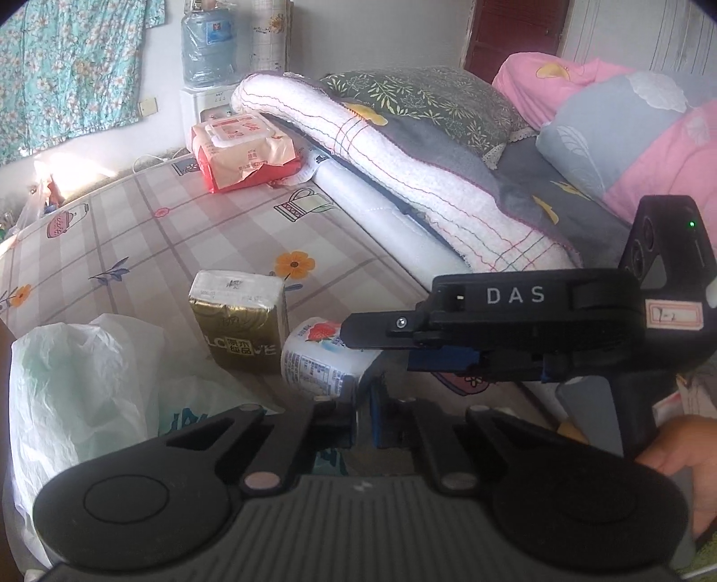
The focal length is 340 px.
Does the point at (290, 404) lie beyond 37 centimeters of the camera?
Nope

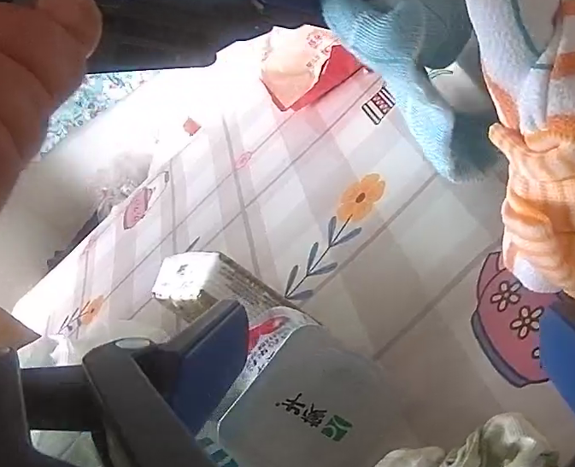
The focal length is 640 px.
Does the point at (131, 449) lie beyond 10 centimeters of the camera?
Nope

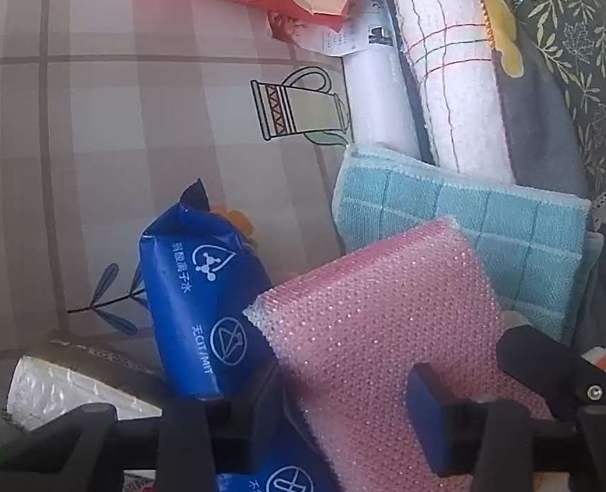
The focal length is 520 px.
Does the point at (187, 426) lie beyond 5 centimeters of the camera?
Yep

